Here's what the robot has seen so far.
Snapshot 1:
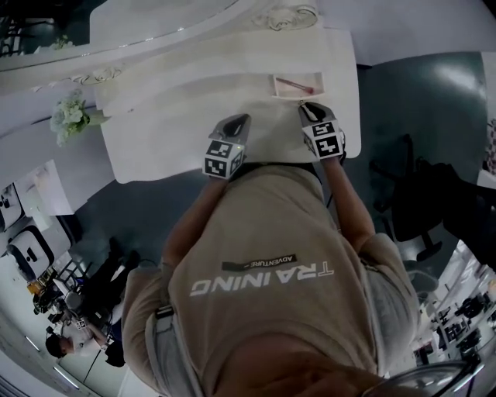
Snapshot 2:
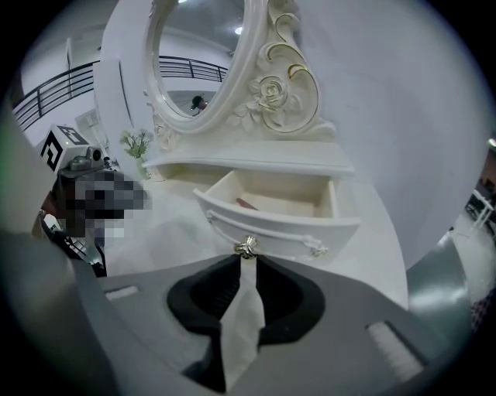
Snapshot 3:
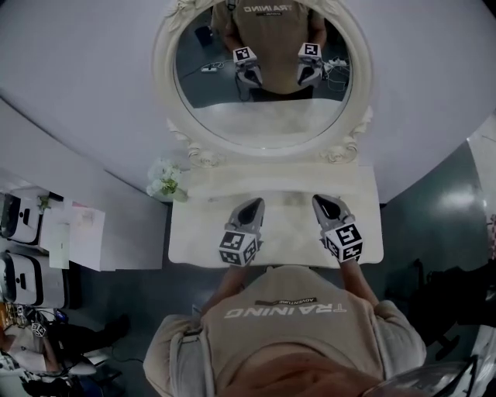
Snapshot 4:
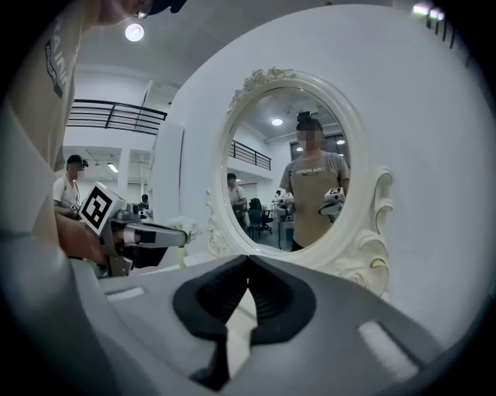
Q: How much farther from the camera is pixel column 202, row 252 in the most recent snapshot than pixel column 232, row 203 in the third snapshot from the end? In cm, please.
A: 38.1
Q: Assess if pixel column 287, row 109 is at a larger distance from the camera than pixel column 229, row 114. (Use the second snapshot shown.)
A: no
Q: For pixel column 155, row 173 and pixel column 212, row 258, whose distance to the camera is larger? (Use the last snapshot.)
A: pixel column 155, row 173
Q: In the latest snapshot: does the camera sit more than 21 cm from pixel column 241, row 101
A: yes
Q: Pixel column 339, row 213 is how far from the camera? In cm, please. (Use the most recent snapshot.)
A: 22.2
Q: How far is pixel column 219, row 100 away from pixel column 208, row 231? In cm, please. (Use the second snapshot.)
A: 29.4
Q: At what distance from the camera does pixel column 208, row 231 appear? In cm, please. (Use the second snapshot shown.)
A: 19.0
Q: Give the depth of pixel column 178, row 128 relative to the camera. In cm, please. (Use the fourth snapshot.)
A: 101.2
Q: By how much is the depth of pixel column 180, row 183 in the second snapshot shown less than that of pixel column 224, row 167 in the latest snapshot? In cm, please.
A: 14.3
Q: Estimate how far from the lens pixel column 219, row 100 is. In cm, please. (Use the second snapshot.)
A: 22.7
